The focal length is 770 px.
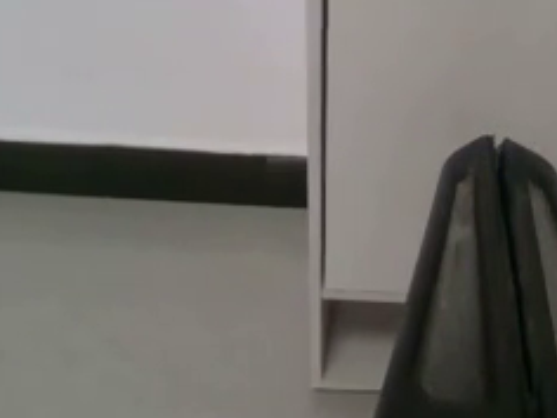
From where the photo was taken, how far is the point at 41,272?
30.83 inches

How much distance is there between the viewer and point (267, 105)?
0.759 m

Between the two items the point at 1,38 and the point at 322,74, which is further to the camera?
the point at 1,38

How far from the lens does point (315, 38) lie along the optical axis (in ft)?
1.392

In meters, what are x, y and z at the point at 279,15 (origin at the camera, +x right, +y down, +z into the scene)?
(0.003, -0.173, 0.696)

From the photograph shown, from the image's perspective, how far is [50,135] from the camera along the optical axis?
81.2cm

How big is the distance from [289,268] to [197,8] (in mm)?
257

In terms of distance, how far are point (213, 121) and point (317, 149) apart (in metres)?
0.319

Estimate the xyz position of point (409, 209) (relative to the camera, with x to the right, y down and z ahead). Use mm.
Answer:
(86, 0, 504)

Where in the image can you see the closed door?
(534,1)

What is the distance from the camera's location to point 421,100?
1.466 ft

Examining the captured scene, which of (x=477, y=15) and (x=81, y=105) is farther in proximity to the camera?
(x=81, y=105)

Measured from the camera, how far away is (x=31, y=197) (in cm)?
85.0

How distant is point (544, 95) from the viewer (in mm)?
438

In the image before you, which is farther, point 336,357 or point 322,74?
point 336,357

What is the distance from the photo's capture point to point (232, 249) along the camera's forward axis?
78.7 cm

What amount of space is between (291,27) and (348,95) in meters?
0.268

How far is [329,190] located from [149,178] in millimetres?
364
